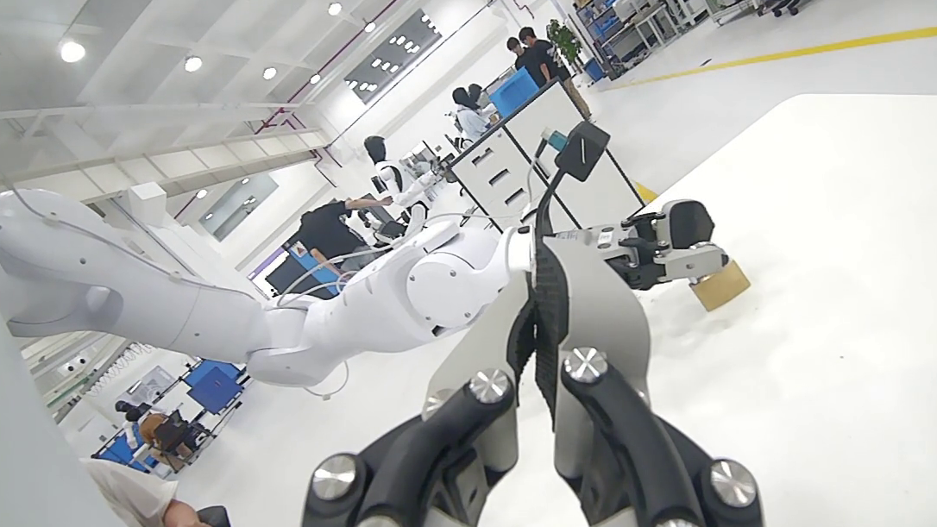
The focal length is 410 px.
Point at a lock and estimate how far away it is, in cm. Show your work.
Pixel: (723, 282)
Opposite edges: (700, 301), (743, 272)
Apparent span = √((743 − 700)² + (301 − 272)²) = 52 px
True span ≈ 4.4 cm
Distance = focal length × true span ÷ apparent span = 410 × 4.4 ÷ 52 = 34.7 cm
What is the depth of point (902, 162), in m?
0.35
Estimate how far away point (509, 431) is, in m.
0.09
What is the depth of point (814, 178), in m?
0.42
